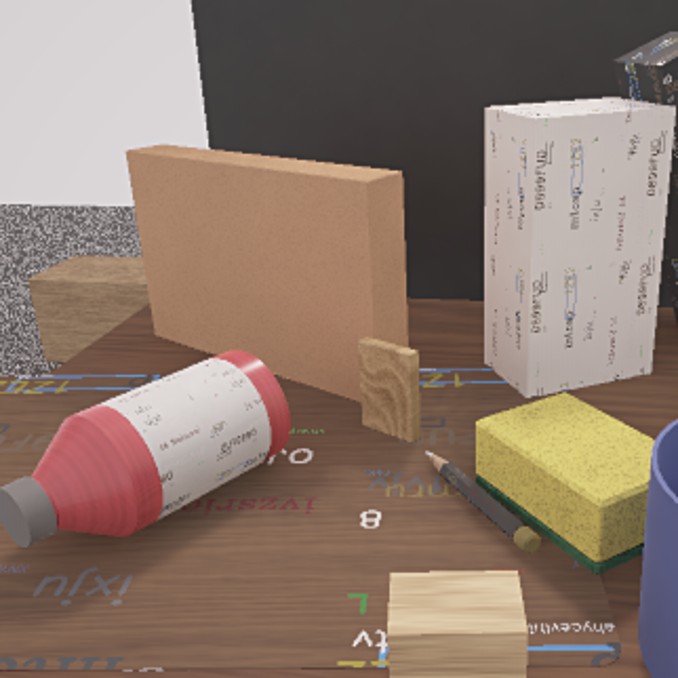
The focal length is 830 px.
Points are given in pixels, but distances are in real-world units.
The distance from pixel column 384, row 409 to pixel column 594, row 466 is 154 mm.
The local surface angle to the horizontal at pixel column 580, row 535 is 89 degrees.
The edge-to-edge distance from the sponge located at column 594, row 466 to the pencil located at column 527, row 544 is 5 mm.
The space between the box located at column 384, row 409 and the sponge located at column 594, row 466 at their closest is 57 mm.
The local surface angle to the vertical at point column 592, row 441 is 90 degrees.
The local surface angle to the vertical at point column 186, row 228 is 0 degrees.
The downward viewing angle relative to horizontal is 22 degrees.
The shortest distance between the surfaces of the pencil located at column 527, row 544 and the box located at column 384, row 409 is 21 mm.
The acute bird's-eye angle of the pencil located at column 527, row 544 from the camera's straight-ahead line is 22 degrees.
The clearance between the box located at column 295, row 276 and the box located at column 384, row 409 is 18 mm.
